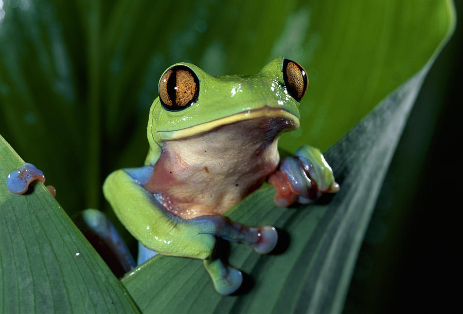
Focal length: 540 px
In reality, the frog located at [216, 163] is 2cm wide.
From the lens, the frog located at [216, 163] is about 7cm away.
